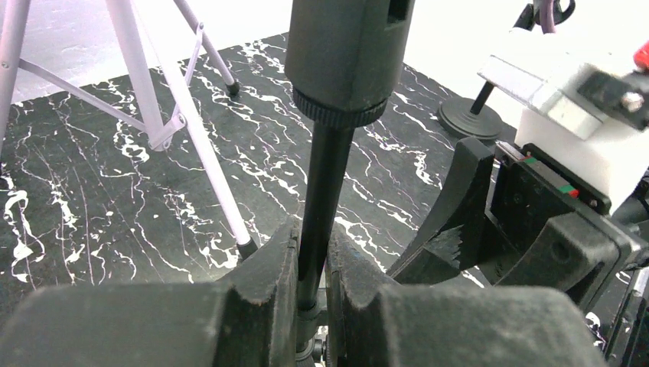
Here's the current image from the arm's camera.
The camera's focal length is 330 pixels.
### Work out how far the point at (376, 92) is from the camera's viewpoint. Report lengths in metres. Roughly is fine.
0.07

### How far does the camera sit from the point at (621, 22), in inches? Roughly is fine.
18

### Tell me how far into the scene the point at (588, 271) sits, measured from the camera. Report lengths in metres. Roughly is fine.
0.12

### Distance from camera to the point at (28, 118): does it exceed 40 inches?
no

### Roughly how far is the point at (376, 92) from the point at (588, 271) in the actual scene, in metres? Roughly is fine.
0.12

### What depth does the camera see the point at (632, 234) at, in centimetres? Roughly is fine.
13

